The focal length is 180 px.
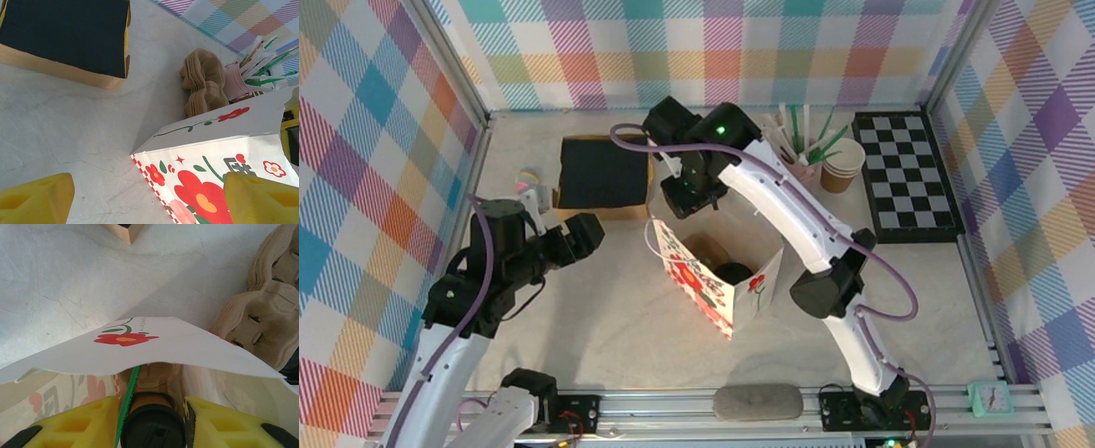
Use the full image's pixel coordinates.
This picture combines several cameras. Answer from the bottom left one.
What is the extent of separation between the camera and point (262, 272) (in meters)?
0.24

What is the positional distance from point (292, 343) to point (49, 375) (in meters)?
0.29

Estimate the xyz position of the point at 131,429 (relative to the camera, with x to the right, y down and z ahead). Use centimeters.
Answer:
(-2.0, 11.8, 23.2)

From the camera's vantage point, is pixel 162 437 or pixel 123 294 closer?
pixel 162 437

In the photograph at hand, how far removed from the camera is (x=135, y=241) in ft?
0.98

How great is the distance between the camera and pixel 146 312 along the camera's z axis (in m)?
0.32

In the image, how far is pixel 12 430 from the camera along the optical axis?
0.291ft

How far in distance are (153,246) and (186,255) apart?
0.06 metres

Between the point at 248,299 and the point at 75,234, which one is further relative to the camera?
the point at 75,234

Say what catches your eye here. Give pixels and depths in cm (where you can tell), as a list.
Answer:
- tan pulp carrier (156, 371): 30.7 cm
- green straw (127, 402)
- white flowered paper bag (153, 345)
- takeout coffee (151, 429): 22.8 cm

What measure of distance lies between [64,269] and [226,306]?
0.26 meters

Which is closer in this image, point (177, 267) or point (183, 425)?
point (183, 425)

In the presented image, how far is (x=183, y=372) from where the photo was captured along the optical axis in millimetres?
285

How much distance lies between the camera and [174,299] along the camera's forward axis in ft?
1.03

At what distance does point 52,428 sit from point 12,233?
0.36 meters

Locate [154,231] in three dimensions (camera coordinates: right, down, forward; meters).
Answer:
(0.012, -0.171, 0.299)

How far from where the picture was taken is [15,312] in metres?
0.31

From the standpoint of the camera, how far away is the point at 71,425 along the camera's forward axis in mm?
71
